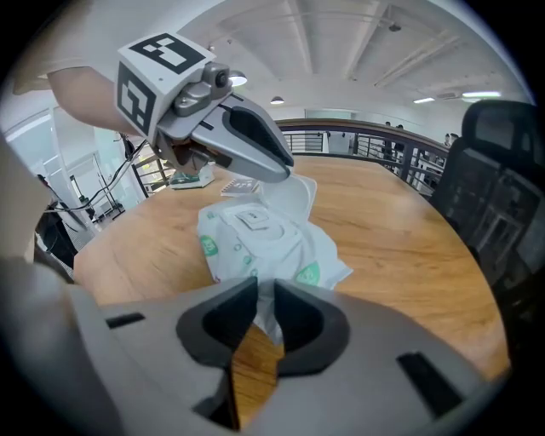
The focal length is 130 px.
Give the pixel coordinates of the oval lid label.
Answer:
(253, 220)

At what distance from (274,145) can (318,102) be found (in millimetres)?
6006

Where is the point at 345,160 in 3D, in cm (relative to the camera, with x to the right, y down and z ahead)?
(43.3, -30.9, 60.9)

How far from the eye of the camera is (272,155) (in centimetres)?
12.1

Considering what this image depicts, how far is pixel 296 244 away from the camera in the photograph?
0.435 feet

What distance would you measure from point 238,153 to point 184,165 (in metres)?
0.068

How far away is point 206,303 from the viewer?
0.197 ft

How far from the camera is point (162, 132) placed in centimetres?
7.2

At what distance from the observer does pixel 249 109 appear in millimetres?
119

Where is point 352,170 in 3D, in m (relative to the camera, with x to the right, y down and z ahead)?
(0.354, -0.189, 0.452)

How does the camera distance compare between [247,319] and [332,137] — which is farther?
[332,137]

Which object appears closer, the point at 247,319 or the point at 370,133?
the point at 247,319

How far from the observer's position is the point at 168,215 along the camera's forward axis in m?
0.278

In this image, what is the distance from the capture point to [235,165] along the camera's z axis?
0.376ft

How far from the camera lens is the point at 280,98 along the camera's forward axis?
12.401ft

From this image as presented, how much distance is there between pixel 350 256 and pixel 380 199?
8.80 inches

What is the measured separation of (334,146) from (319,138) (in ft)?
2.270

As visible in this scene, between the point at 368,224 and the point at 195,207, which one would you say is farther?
the point at 195,207
